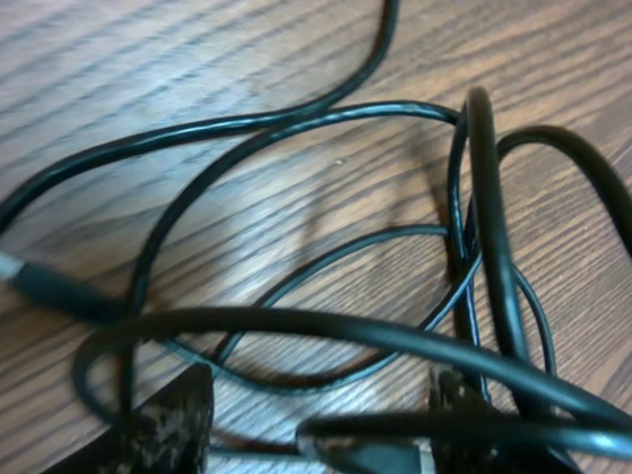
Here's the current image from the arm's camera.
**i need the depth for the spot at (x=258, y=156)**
about 5.6 in

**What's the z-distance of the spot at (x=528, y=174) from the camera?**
about 7.2 in

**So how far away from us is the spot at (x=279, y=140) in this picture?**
about 5.7 in

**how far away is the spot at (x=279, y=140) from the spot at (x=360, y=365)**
about 3.4 in

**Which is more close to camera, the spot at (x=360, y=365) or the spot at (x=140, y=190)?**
the spot at (x=140, y=190)

